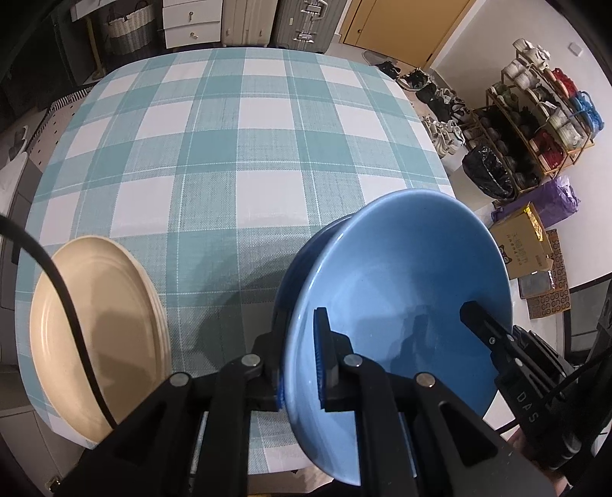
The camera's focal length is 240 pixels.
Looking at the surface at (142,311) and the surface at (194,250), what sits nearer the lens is the surface at (142,311).
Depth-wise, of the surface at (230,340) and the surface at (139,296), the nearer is the surface at (139,296).
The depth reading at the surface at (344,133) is 305 millimeters.
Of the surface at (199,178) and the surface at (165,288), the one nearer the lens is the surface at (165,288).
